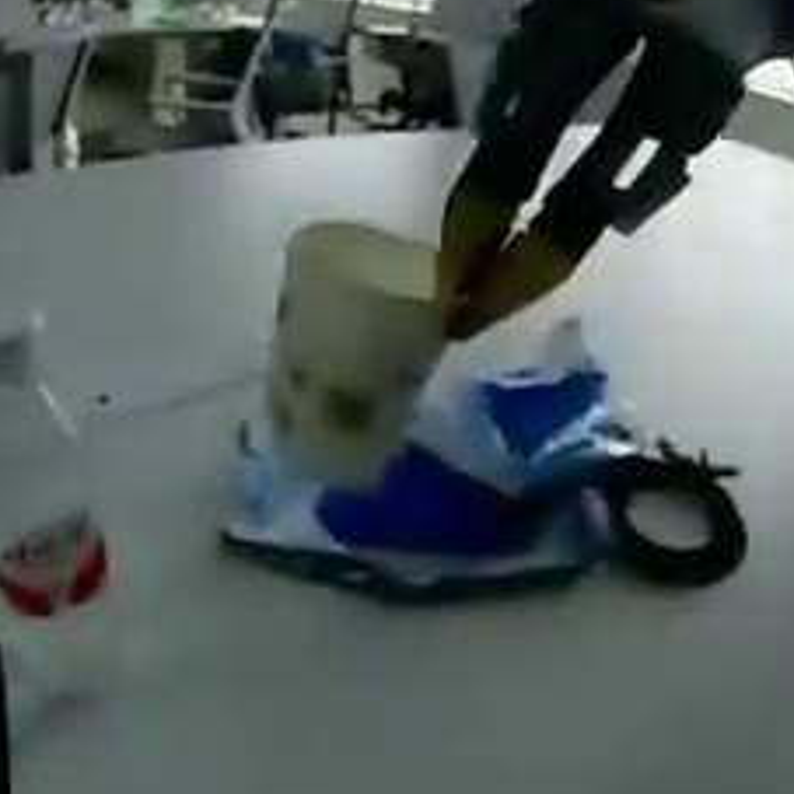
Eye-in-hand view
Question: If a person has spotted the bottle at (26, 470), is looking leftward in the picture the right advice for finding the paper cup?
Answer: no

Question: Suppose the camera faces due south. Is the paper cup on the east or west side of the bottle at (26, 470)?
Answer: west

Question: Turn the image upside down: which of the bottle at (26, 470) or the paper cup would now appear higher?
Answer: the bottle

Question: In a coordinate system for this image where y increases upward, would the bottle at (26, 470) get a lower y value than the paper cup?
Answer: yes

